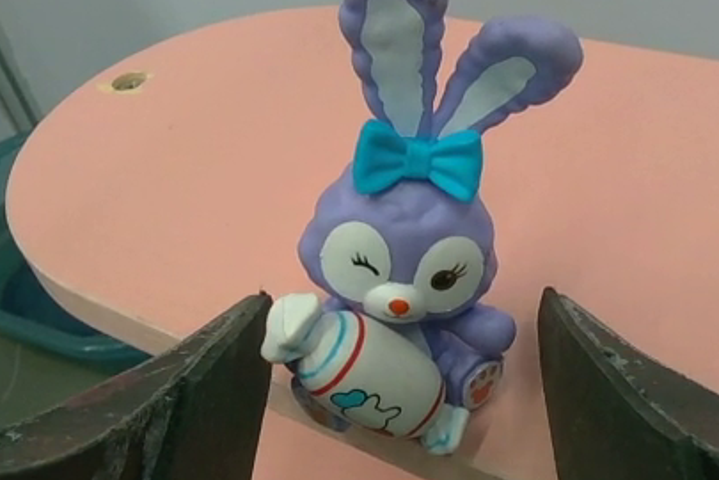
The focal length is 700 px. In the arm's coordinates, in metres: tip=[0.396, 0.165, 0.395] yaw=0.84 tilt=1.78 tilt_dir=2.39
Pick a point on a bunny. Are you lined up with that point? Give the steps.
Bunny: pixel (398, 239)
Going straight down, the gripper lands at: (406, 308)
Gap right in the picture: about 0.001 m
Gap up in the picture: about -0.014 m (as if seen from straight overhead; perspective puts the point's pixel above the landing spot)
Picture right, in the arm's axes = (cos(yaw), sin(yaw)) = (cos(0.84), sin(0.84)) = (0.667, 0.745)
Picture up, in the arm's axes = (-sin(yaw), cos(yaw)) = (-0.745, 0.667)
Move = gap right * picture right + gap up * picture up = 0.001 * (0.667, 0.745) + (-0.014) * (-0.745, 0.667) = (0.011, -0.009) m
Goal = tip + move = (0.396, 0.165) + (0.011, -0.009) = (0.407, 0.156) m
Distance to move = sqrt(0.011^2 + (-0.009)^2) = 0.014 m
Lined up (within 0.02 m)? 0.014 < 0.02, so yes
